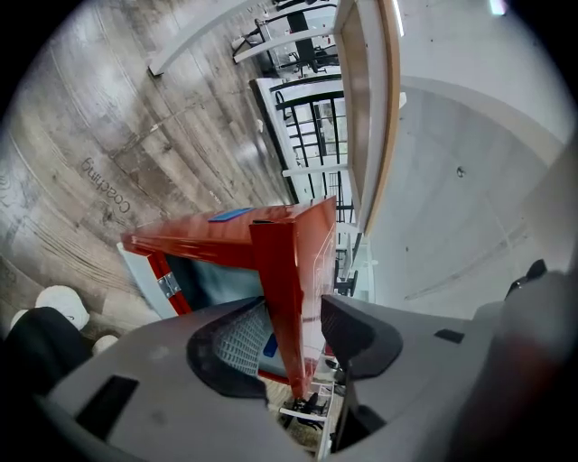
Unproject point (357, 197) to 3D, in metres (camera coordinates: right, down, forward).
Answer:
(0.471, -0.232, 0.921)

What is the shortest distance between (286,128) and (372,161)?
117.4cm

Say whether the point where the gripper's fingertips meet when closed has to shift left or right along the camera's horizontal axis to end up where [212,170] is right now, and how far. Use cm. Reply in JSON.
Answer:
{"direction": "left", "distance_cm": 38.6}

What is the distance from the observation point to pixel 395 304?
13.181ft

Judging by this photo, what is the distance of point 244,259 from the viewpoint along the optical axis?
0.289 ft

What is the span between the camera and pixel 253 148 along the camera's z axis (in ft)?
2.91

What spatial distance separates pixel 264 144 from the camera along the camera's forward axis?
1.03m

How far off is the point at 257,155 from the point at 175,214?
752 millimetres

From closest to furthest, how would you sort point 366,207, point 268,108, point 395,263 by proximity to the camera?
point 366,207
point 268,108
point 395,263

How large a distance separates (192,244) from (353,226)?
0.89 meters

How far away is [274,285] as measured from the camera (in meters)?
0.09

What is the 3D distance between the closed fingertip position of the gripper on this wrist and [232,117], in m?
0.97

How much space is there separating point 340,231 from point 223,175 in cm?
78.9

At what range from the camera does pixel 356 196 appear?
93.1 cm

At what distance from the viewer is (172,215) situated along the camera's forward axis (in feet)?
1.34

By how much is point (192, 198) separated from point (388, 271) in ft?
20.24

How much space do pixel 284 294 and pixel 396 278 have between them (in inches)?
244.25

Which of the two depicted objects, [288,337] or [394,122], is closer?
[288,337]

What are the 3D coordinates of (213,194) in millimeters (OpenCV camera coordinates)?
(-372, -166, 590)

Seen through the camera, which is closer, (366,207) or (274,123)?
(366,207)

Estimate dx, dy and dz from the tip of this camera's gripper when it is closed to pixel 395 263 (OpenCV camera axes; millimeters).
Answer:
(4121, 1341, 4532)

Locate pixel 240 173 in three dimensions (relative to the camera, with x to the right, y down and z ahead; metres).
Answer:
(-0.313, -0.341, 0.777)

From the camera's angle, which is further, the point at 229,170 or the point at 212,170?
the point at 229,170

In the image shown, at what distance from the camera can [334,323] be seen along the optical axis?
79mm

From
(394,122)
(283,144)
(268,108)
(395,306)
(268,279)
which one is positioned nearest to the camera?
(268,279)

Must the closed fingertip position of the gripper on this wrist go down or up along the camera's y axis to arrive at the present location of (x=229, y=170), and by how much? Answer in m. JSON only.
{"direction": "up", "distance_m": 0.381}

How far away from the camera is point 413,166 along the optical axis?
11.677 feet
